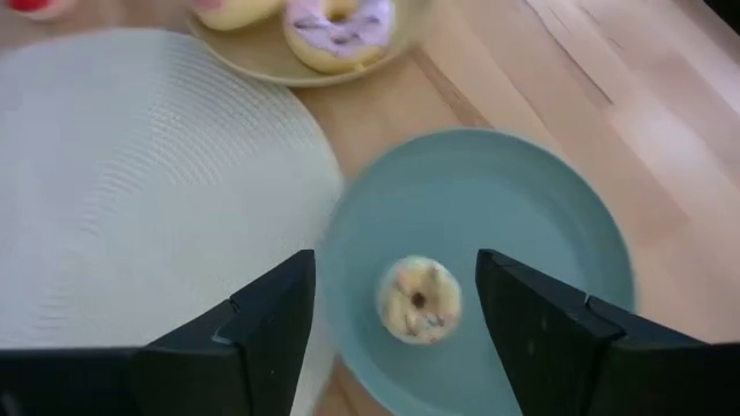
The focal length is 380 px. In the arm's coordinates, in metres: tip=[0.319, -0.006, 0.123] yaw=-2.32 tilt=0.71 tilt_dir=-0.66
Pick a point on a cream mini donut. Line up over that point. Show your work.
Cream mini donut: at (420, 298)
Spot straight below the gripper: (401, 303)
Offset right in the image ≈ 0.010 m
Offset up in the image ≈ 0.002 m
Image right, in the arm's axes = (cos(yaw), sin(yaw)) = (cos(-2.32), sin(-2.32)) = (-0.681, -0.732)
Image up, in the arm's axes = (-sin(yaw), cos(yaw)) = (0.732, -0.681)
Move = offset right × image right + offset up × image up = 0.010 × (-0.681, -0.732) + 0.002 × (0.732, -0.681) = (-0.005, -0.009) m
Target = tip + move = (0.319, -0.006) + (-0.005, -0.009) = (0.314, -0.015) m
Distance to move = √((-0.005)² + (-0.009)²) = 0.010 m
Lined up already (within 0.02 m)? 0.010 < 0.02, so yes
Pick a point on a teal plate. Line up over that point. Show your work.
Teal plate: at (466, 191)
Spot straight below the gripper: (401, 303)
Offset right in the image ≈ 0.045 m
Offset up in the image ≈ 0.075 m
Image right, in the arm's axes = (cos(yaw), sin(yaw)) = (cos(-2.32), sin(-2.32)) = (-0.681, -0.732)
Image up, in the arm's axes = (-sin(yaw), cos(yaw)) = (0.732, -0.681)
Move = offset right × image right + offset up × image up = 0.045 × (-0.681, -0.732) + 0.075 × (0.732, -0.681) = (0.024, -0.084) m
Target = tip + move = (0.319, -0.006) + (0.024, -0.084) = (0.343, -0.090) m
Distance to move = √(0.024² + (-0.084)²) = 0.087 m
Lined up already (within 0.02 m)? 0.087 ≥ 0.02, so no
